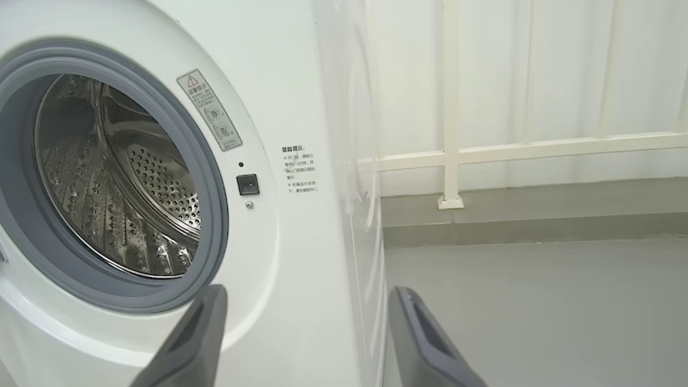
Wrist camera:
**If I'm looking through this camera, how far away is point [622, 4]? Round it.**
40 inches

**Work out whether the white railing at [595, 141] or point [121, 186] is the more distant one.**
The white railing at [595, 141]

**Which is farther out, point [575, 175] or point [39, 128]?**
Point [575, 175]

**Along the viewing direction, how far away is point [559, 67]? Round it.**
43 inches

